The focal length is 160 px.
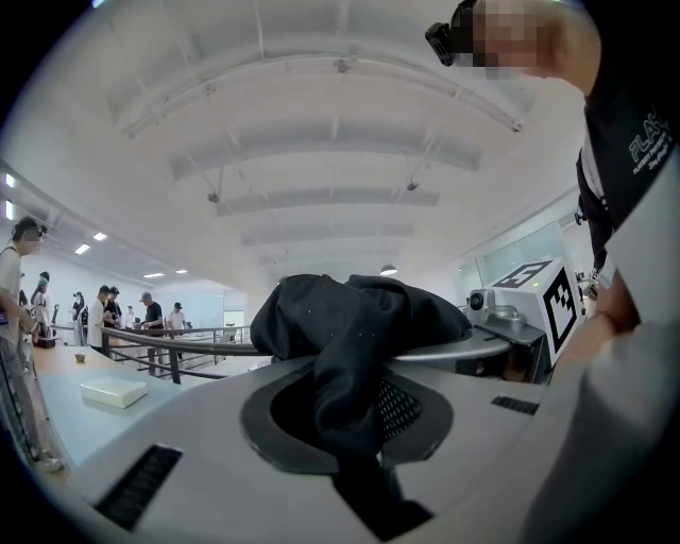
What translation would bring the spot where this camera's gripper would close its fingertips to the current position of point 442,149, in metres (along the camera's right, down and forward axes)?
(1.788, -2.202, 2.003)

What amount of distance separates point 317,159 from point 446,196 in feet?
10.31

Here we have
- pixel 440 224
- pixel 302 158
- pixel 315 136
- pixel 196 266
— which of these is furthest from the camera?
pixel 440 224

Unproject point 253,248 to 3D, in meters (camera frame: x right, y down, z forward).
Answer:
(-2.772, -0.763, 4.758)

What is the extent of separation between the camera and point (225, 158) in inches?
76.37

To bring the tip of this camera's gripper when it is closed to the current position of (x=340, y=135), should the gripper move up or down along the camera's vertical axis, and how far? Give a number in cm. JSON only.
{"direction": "up", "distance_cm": 211.3}

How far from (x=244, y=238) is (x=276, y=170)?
262.7cm

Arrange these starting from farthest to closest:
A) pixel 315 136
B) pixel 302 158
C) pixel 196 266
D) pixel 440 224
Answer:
pixel 440 224
pixel 196 266
pixel 302 158
pixel 315 136

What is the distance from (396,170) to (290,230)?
308.1 cm

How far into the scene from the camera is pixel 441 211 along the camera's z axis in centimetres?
391.4

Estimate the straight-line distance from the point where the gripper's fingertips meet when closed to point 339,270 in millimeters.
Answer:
6114

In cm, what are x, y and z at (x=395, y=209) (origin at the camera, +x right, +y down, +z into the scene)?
(145.1, -161.1, 388.3)

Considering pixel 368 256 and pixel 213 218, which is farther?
pixel 368 256

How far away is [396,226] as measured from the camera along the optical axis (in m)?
4.61

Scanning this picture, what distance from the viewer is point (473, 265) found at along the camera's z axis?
420.8cm

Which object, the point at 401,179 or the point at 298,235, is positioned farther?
the point at 298,235

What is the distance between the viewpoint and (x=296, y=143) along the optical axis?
205.0cm

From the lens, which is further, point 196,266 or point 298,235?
point 298,235

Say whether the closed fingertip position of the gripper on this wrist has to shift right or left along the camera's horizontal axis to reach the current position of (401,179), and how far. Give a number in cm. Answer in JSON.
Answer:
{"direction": "right", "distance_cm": 127.8}

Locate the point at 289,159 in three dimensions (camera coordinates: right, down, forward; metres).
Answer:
(-0.864, -1.928, 2.365)

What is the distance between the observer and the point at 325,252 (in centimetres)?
541.4

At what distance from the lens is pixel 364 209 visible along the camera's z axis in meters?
3.87

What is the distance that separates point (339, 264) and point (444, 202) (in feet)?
13.08

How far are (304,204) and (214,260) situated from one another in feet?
8.95

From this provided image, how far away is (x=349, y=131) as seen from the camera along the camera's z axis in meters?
1.93

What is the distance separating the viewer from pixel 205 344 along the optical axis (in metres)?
0.88

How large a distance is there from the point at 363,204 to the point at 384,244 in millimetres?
1979
